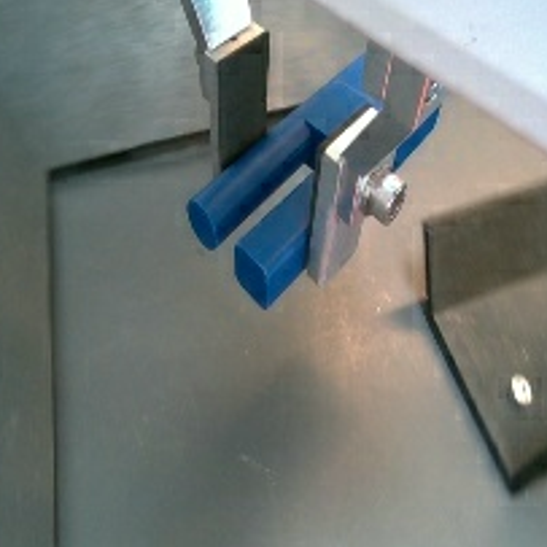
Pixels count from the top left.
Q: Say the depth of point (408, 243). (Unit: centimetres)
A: 27 cm
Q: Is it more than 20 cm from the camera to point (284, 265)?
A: no
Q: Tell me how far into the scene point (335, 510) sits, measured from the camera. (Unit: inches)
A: 8 in
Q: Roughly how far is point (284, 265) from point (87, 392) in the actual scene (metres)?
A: 0.14 m
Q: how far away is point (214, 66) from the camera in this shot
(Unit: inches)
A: 5 in
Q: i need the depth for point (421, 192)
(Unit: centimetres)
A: 29 cm
